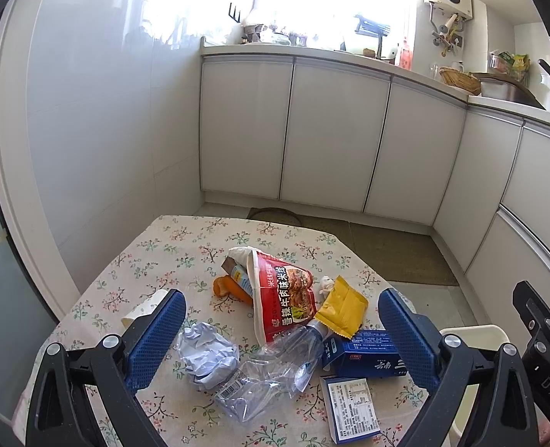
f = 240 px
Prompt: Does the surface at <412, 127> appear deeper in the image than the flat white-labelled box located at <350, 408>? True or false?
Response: true

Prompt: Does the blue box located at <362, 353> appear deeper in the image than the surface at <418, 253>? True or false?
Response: false

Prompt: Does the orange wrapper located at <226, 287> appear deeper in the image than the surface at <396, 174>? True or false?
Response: false

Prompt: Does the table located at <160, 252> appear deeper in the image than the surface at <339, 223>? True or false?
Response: false

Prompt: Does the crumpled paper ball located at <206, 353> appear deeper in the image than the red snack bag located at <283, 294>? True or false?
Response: false

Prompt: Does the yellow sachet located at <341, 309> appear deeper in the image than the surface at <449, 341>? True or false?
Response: true

